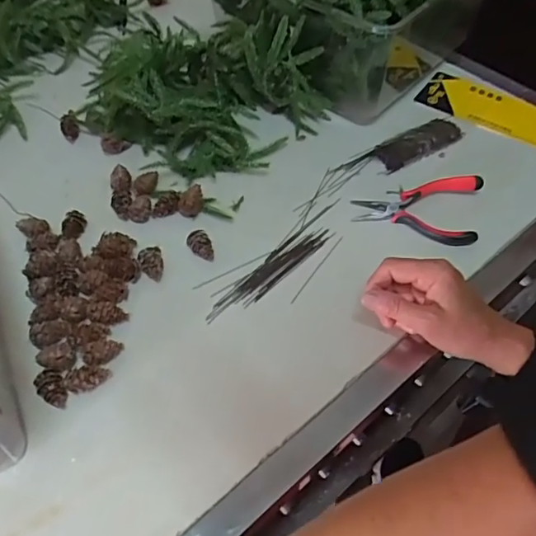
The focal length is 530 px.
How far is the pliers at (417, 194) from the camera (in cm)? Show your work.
Edges: (351, 200), (477, 191)
Physical size parallel to the image plane ≈ 13.6 cm
Size in pixels = sqrt((477 - 351)^2 + (200 - 191)^2) = 126 px
Distance from the camera = focal length * physical size / size in pixels = 530 * 13.6 / 126 = 57.2 cm
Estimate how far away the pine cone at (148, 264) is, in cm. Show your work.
Edges: (156, 246), (156, 281)
Physical size parallel to the image plane ≈ 3.6 cm
Size in pixels = 281 - 246 = 35 px
Distance from the camera = focal length * physical size / size in pixels = 530 * 3.6 / 35 = 54.5 cm
